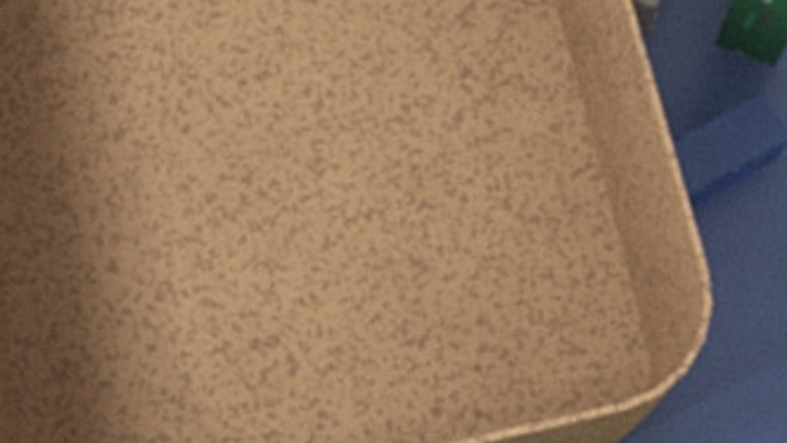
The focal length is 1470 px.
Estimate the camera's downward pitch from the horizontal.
~75 degrees.
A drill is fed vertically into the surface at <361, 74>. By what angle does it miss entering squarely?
~0 degrees.
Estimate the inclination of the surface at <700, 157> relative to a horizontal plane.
~0 degrees.
